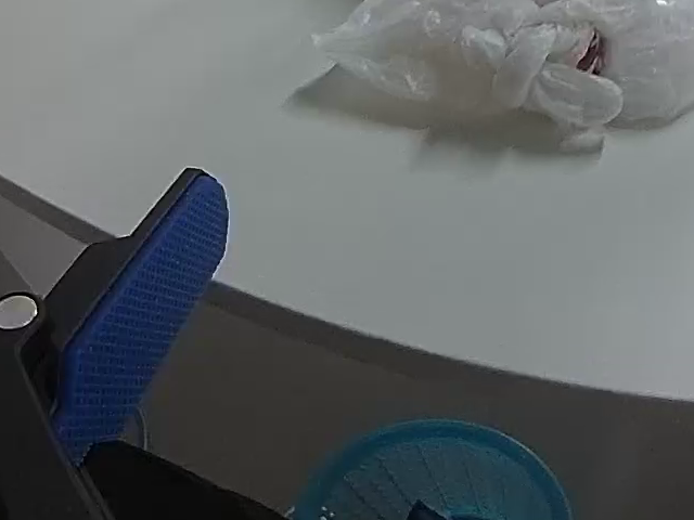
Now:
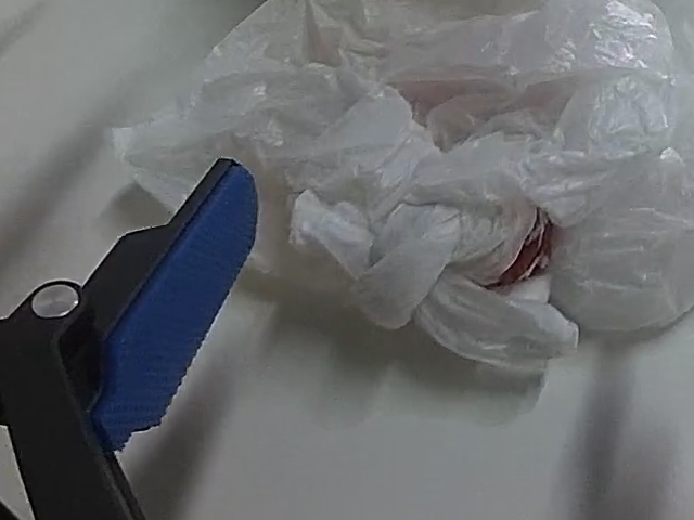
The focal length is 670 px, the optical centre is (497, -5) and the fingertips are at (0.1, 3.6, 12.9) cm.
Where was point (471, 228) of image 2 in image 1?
[561, 33]
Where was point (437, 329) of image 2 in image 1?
[543, 98]
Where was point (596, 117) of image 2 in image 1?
out of view
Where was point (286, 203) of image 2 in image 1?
[450, 43]
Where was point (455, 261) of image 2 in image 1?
[554, 52]
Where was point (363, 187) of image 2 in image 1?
[501, 19]
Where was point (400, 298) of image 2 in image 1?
[524, 73]
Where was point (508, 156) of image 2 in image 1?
[577, 0]
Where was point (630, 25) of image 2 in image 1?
out of view
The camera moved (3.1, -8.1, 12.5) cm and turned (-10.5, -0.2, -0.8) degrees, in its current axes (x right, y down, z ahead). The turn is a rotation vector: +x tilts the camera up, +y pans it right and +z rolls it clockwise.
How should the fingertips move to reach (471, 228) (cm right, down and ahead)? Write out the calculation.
Match in image 1: (561, 33)
Lens distortion: small
Without the rotation = (561, 33) rotated by (10.5, 0.2, 0.8) degrees = (564, -89)
Disparity in y = -89 - 228 = -317 px
Pixels from centre = -89 - (-5) = -84 px
Depth = (focal length * move down - pixels from centre * move ahead) / disparity = (670 * (-8.1) - (-84) * 12.5) / (-317) = (-5427 - (-1050)) / (-317) = -4377 / (-317) = 13.8 cm
Right of the camera ≈ -0.6 cm
Down from the camera ≈ 5.0 cm
Offset = (right, down, depth) - fingertips = (-0.6, 5.0, 13.8) - (0.1, 3.6, 12.9) = (-0.7, 1.4, 0.9) cm
Is that point where the fingertips would close? maybe
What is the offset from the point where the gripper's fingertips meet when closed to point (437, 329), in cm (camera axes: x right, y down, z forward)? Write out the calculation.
Match in image 1: (543, 98)
Lens distortion: too large to triangulate
Estimated depth ≈ 13.6 cm
Right of the camera ≈ -1.3 cm
Down from the camera ≈ 7.5 cm
Offset = (right, down, depth) - fingertips = (-1.3, 7.5, 13.6) - (0.1, 3.6, 12.9) = (-1.4, 3.9, 0.7) cm
Is that point where the fingertips would close? no
